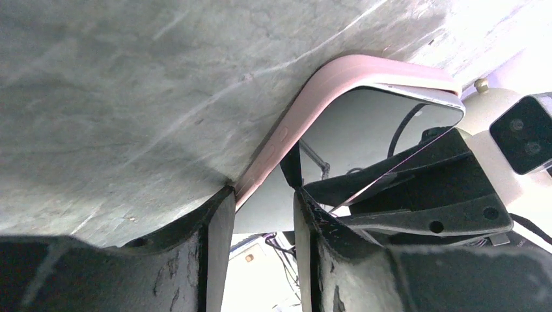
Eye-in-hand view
[request] teleop check: sideways distance from claw to the pink phone case located at [351, 71]? In cm, please. Roughly is fine. Return JSON. Positive means right.
[reply] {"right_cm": 3}
